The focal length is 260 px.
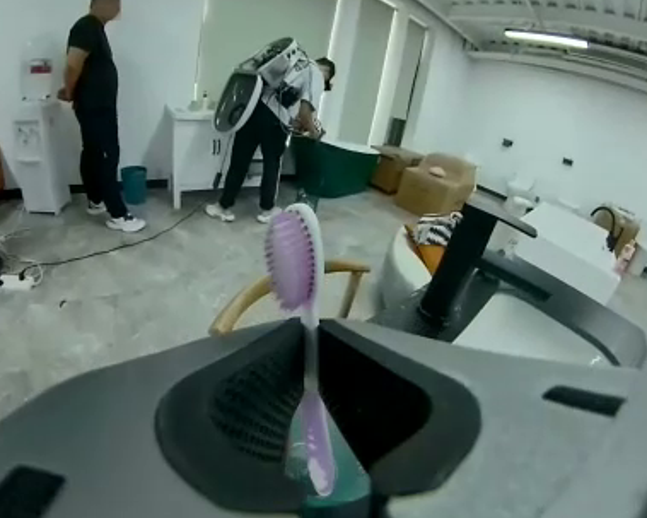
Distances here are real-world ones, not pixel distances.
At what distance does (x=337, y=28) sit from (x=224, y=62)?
1409mm

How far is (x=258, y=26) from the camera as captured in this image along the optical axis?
1769 millimetres

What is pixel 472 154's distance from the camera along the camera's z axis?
14.355 feet

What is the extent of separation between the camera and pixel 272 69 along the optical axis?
51.25 inches

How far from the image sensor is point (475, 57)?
11.276 feet

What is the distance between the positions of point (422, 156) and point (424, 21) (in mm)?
2143

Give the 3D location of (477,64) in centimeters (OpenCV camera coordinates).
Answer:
(302.1, -347.3, 359.1)

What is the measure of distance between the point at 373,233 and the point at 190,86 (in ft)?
6.815

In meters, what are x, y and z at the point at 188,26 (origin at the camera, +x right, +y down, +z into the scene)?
(-1.136, -1.896, 1.423)

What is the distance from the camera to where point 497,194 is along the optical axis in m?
4.266

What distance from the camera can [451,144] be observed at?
451.8 cm

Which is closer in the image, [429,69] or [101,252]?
[101,252]

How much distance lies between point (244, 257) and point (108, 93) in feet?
4.491

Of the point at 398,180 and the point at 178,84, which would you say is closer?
the point at 178,84

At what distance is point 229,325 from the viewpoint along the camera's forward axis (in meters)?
0.415

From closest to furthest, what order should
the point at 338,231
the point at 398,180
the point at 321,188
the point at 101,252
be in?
the point at 101,252, the point at 338,231, the point at 321,188, the point at 398,180

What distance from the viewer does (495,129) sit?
3.878m
